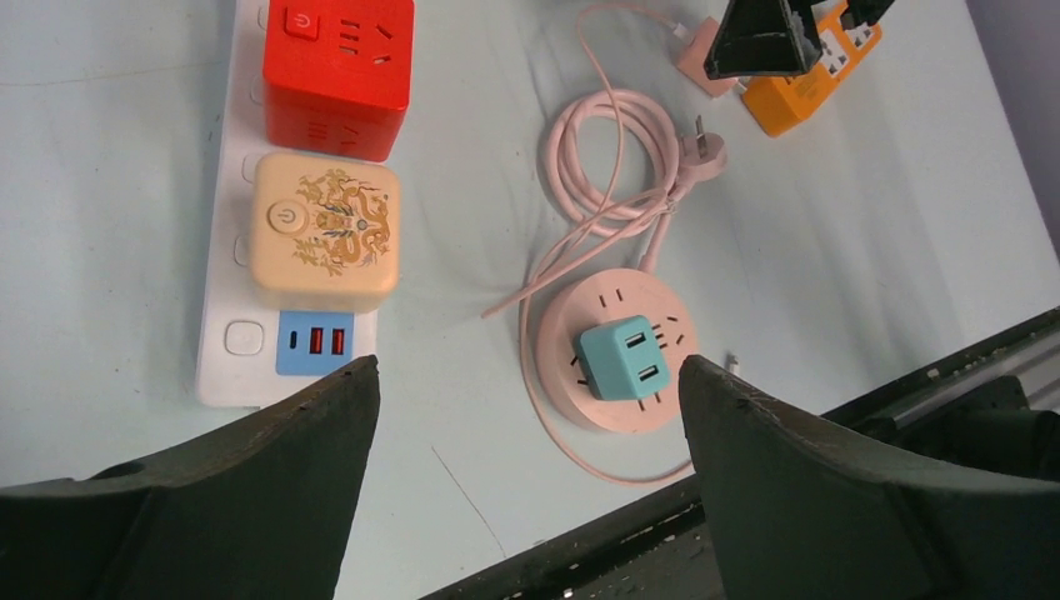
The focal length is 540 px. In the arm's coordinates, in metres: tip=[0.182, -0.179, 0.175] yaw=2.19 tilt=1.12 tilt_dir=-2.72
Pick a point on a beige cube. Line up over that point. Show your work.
Beige cube: pixel (326, 231)
Going straight down, the gripper lands at: (418, 392)
Offset right in the image ≈ -0.055 m
Offset up in the image ≈ 0.059 m
Image right, in the arm's axes = (cos(yaw), sin(yaw)) = (cos(2.19), sin(2.19)) = (-0.580, 0.814)
Image up, in the arm's axes = (-sin(yaw), cos(yaw)) = (-0.814, -0.580)
Move = offset right × image right + offset up × image up = -0.055 × (-0.580, 0.814) + 0.059 × (-0.814, -0.580) = (-0.016, -0.079) m
Goal = tip + move = (0.182, -0.179) + (-0.016, -0.079) = (0.166, -0.258) m
Length of the move = √((-0.016)² + (-0.079)²) = 0.081 m
Lined up before the move (within 0.02 m)? 0.081 ≥ 0.02, so no
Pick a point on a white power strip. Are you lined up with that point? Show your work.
White power strip: pixel (245, 338)
Going straight down, the gripper lands at: (418, 392)
Offset right in the image ≈ -0.086 m
Offset up in the image ≈ 0.022 m
Image right, in the arm's axes = (cos(yaw), sin(yaw)) = (cos(2.19), sin(2.19)) = (-0.580, 0.814)
Image up, in the arm's axes = (-sin(yaw), cos(yaw)) = (-0.814, -0.580)
Move = offset right × image right + offset up × image up = -0.086 × (-0.580, 0.814) + 0.022 × (-0.814, -0.580) = (0.032, -0.083) m
Goal = tip + move = (0.182, -0.179) + (0.032, -0.083) = (0.214, -0.262) m
Length of the move = √(0.032² + (-0.083)²) = 0.089 m
Lined up (within 0.02 m)? 0.089 ≥ 0.02, so no
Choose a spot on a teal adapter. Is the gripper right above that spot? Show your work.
Teal adapter: pixel (624, 356)
Going straight down, the gripper lands at: (418, 392)
Offset right in the image ≈ 0.088 m
Offset up in the image ≈ 0.016 m
Image right, in the arm's axes = (cos(yaw), sin(yaw)) = (cos(2.19), sin(2.19)) = (-0.580, 0.814)
Image up, in the arm's axes = (-sin(yaw), cos(yaw)) = (-0.814, -0.580)
Move = offset right × image right + offset up × image up = 0.088 × (-0.580, 0.814) + 0.016 × (-0.814, -0.580) = (-0.064, 0.062) m
Goal = tip + move = (0.182, -0.179) + (-0.064, 0.062) = (0.118, -0.117) m
Length of the move = √((-0.064)² + 0.062²) = 0.089 m
Lined up (within 0.02 m)? 0.089 ≥ 0.02, so no
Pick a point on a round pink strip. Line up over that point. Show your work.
Round pink strip: pixel (563, 326)
Going straight down, the gripper lands at: (418, 392)
Offset right in the image ≈ 0.076 m
Offset up in the image ≈ 0.037 m
Image right, in the arm's axes = (cos(yaw), sin(yaw)) = (cos(2.19), sin(2.19)) = (-0.580, 0.814)
Image up, in the arm's axes = (-sin(yaw), cos(yaw)) = (-0.814, -0.580)
Move = offset right × image right + offset up × image up = 0.076 × (-0.580, 0.814) + 0.037 × (-0.814, -0.580) = (-0.074, 0.040) m
Goal = tip + move = (0.182, -0.179) + (-0.074, 0.040) = (0.108, -0.139) m
Length of the move = √((-0.074)² + 0.040²) = 0.084 m
Lined up before the move (within 0.02 m)? 0.084 ≥ 0.02, so no
